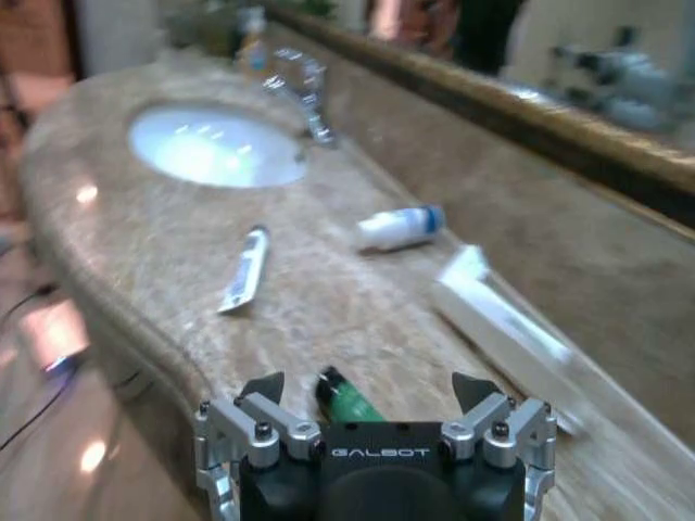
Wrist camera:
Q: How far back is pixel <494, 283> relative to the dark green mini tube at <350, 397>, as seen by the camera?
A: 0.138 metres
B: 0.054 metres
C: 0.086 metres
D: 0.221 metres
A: D: 0.221 metres
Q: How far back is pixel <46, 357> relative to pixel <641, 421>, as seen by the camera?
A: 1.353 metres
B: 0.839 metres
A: B: 0.839 metres
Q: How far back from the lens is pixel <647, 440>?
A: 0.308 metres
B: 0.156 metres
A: A: 0.308 metres
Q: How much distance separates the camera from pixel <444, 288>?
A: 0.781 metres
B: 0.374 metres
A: B: 0.374 metres
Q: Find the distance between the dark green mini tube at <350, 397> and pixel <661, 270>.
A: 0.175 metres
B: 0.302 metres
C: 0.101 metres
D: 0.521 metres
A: B: 0.302 metres
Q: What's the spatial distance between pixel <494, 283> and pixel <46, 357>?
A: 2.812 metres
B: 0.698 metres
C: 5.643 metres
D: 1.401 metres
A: D: 1.401 metres
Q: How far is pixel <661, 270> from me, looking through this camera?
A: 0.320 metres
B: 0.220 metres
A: A: 0.320 metres
